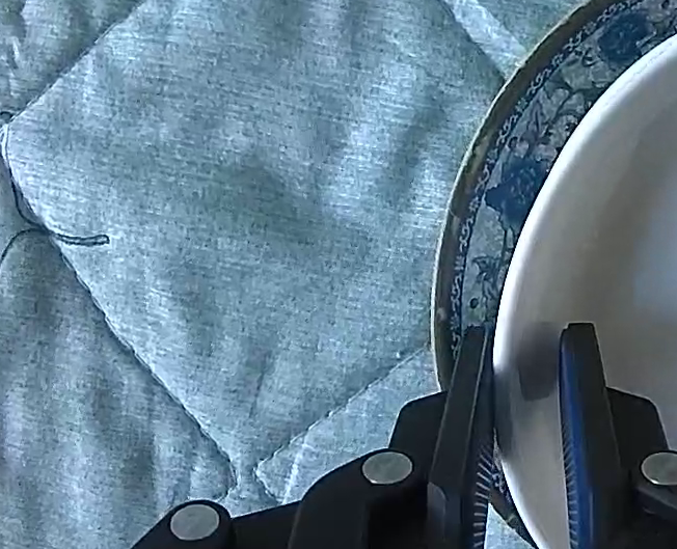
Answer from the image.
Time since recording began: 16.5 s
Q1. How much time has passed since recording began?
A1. 16.5 s

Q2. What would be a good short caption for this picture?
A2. Gripper at the edge of a white bowl

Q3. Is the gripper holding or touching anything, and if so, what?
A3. It looks to be gripping the white bowl's rim.

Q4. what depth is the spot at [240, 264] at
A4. 5.7 inches

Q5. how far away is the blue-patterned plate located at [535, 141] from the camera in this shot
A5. 5.0 inches

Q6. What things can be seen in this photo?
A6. A white bowl, a plate with a blue floral rim, a pale blue quilted cloth and a black gripper are in view.

